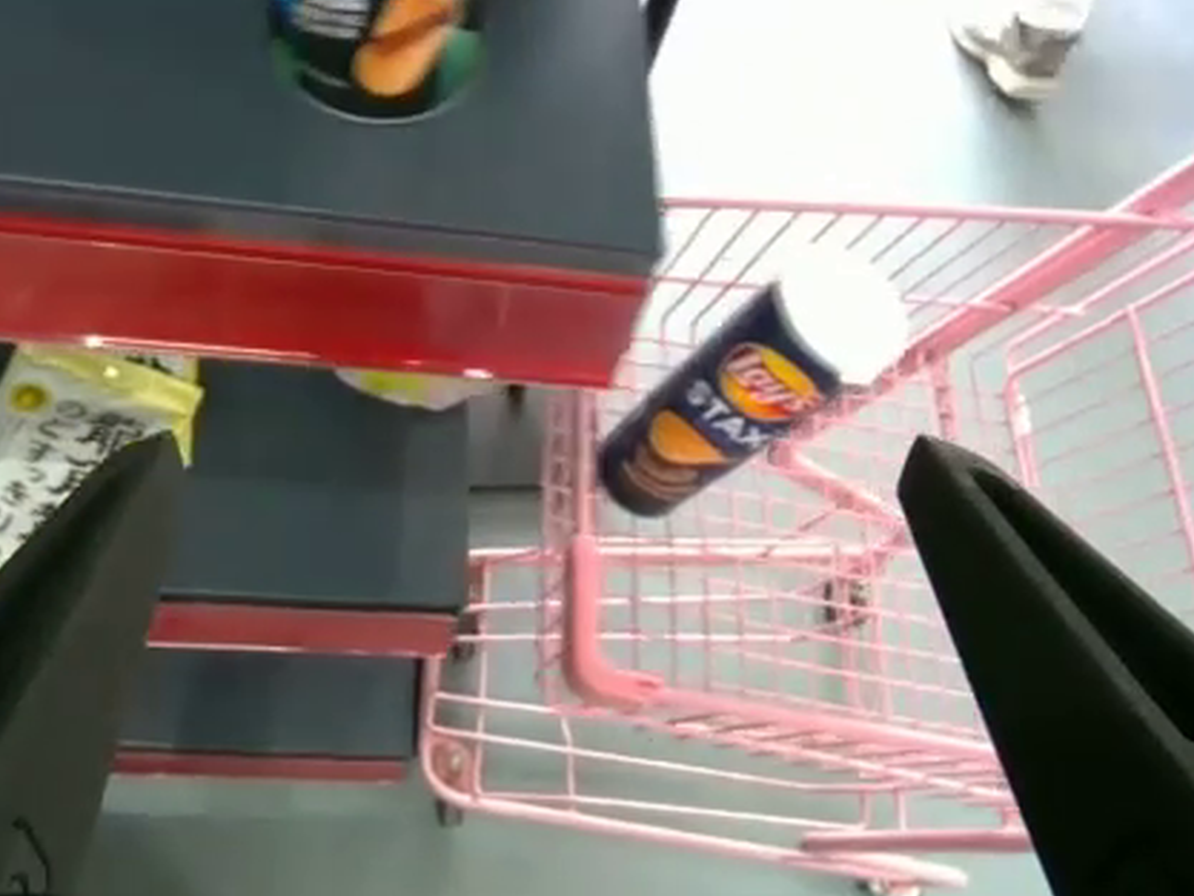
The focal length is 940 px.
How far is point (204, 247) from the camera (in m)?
0.268
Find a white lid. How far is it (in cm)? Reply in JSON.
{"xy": [848, 316], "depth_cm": 43.3}
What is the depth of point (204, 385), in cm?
69.3
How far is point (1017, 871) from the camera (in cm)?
118.5
